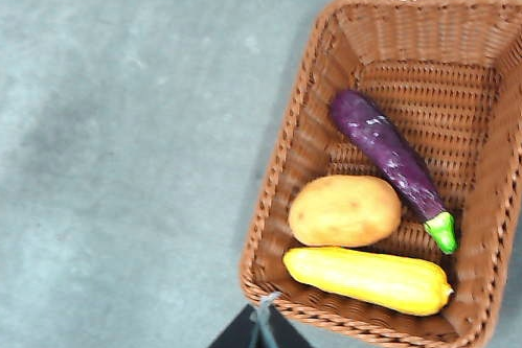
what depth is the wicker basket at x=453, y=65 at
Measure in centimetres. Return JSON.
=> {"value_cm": 43.4}
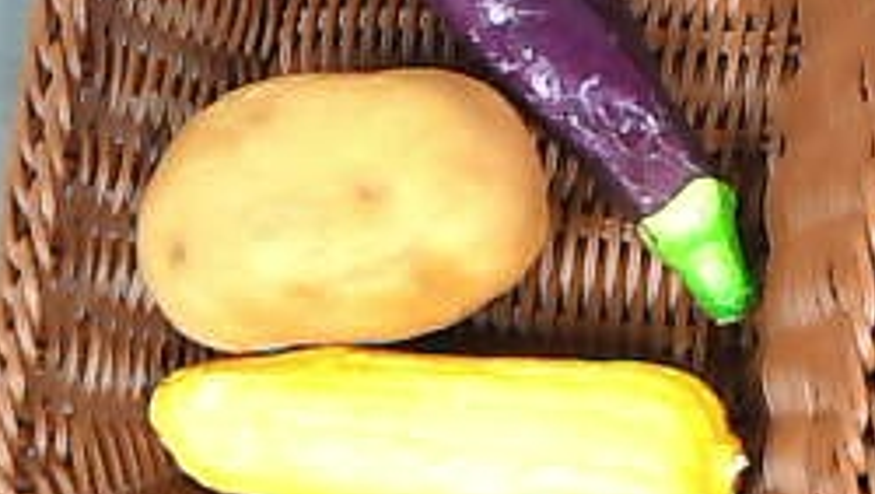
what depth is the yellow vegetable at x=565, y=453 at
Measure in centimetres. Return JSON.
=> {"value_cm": 32.7}
